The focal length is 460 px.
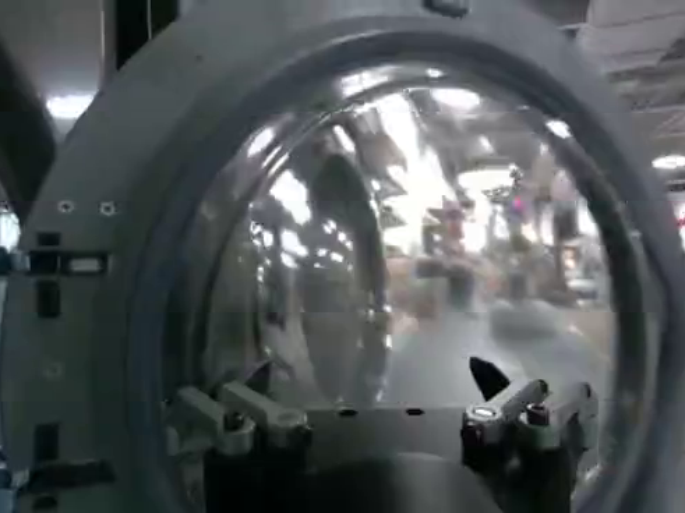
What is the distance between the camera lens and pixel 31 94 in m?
0.275

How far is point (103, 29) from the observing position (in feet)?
1.106

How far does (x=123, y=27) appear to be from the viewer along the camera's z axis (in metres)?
0.385

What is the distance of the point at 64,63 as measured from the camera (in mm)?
301

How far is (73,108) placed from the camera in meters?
0.304
